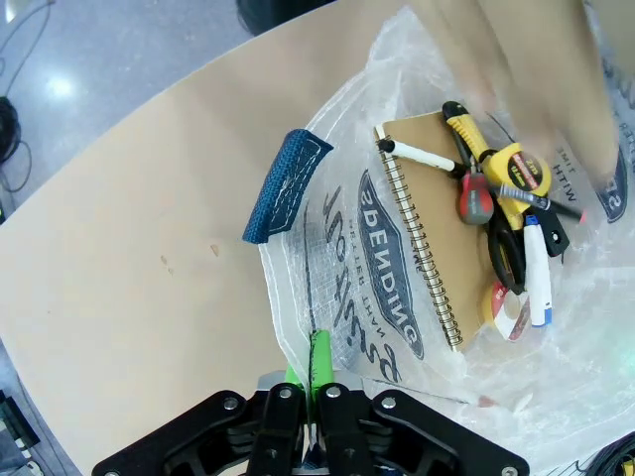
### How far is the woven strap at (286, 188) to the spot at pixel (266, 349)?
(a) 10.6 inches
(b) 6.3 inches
(a)

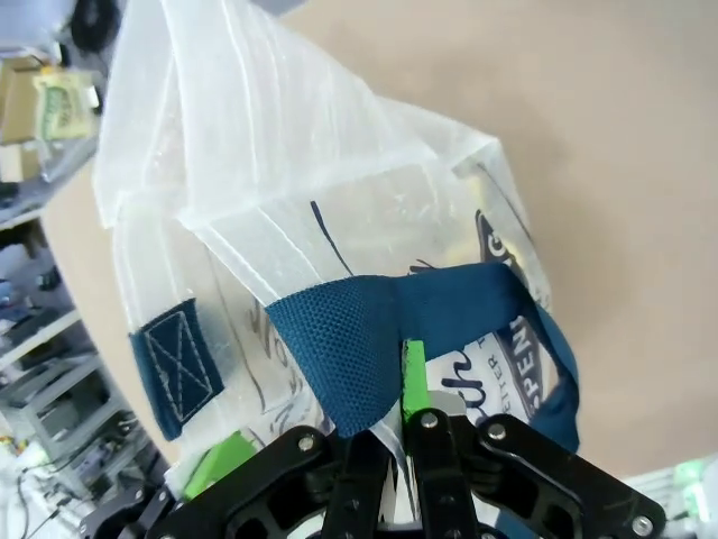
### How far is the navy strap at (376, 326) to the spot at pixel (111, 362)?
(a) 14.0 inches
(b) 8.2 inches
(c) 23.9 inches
(c)

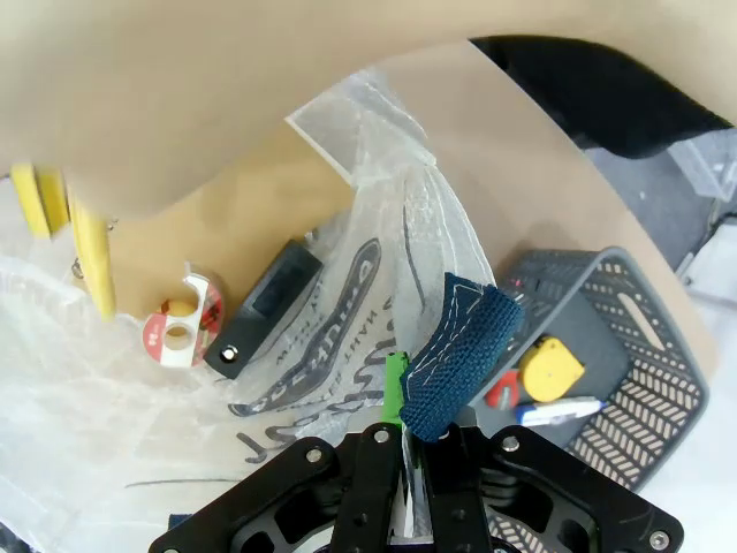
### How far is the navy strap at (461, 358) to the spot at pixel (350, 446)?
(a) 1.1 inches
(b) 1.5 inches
(b)

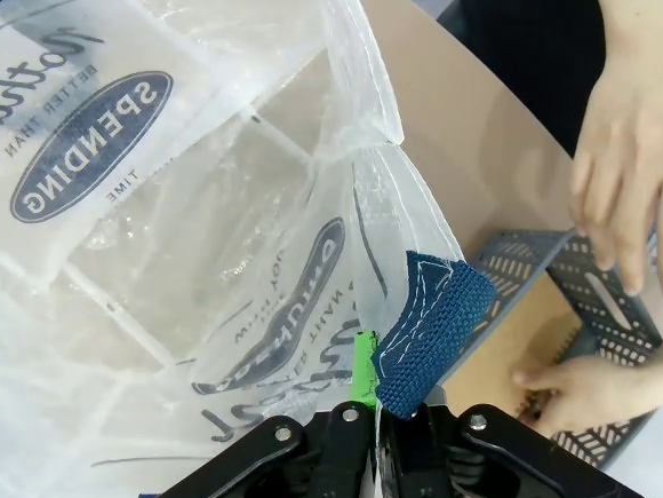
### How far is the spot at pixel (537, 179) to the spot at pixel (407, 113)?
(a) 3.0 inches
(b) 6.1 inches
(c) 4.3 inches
(b)

